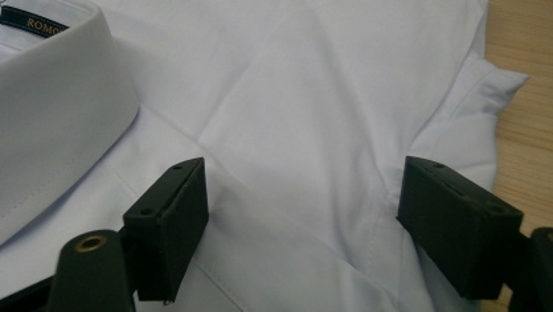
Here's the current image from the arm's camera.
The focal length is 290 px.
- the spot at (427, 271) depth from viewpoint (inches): 3.4
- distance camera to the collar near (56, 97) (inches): 3.8
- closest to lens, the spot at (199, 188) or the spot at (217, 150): spot at (199, 188)
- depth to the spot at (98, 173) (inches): 4.6
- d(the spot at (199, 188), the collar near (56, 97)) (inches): 2.4
